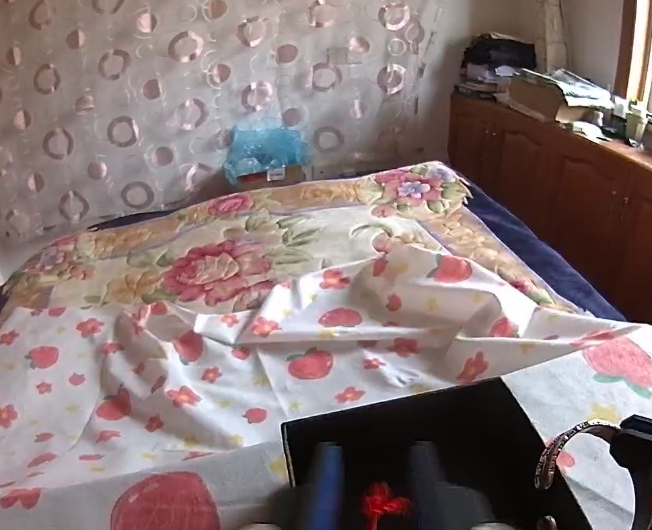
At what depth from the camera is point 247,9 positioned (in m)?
1.569

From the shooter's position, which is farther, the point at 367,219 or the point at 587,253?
the point at 587,253

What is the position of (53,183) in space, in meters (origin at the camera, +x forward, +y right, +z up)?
(1.629, -1.283, 0.450)

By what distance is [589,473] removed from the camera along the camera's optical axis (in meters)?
0.205

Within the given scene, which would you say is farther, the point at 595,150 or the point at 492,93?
the point at 492,93

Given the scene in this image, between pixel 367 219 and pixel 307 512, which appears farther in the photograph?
pixel 367 219

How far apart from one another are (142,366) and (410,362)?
1.554ft

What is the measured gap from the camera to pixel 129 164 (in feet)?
5.700

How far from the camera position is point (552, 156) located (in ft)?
4.729

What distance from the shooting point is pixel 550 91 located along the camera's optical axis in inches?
54.19

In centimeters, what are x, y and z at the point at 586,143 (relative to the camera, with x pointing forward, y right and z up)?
(126.2, 91.8, 49.8)

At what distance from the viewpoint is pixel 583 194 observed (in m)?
1.318

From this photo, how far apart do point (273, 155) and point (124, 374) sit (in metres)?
1.380

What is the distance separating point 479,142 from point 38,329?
1932 millimetres

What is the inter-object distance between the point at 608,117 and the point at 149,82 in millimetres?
1944

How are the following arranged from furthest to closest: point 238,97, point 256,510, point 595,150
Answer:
point 238,97, point 595,150, point 256,510

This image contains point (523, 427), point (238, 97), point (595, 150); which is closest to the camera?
point (523, 427)

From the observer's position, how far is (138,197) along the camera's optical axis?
1825 mm

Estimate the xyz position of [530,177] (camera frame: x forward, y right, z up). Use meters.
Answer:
(1.592, 0.847, 0.407)

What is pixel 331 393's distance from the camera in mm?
608

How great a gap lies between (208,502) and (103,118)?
6.086ft

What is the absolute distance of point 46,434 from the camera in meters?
0.517

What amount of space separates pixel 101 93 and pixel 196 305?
52.11 inches
